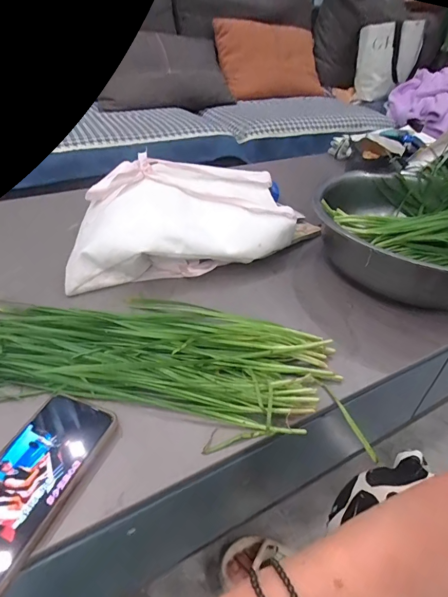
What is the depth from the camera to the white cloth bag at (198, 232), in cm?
63.1
